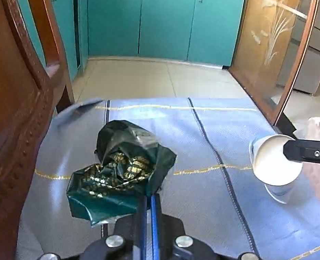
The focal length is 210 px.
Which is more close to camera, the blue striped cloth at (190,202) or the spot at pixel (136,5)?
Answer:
the blue striped cloth at (190,202)
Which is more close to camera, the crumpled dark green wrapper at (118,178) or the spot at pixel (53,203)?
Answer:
the crumpled dark green wrapper at (118,178)
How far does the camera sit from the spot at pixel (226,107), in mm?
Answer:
about 422 mm
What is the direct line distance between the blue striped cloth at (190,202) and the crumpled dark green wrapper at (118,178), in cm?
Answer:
about 14.8 cm
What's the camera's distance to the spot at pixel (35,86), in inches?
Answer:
about 8.6 in
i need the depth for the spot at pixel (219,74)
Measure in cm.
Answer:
about 173.6 cm
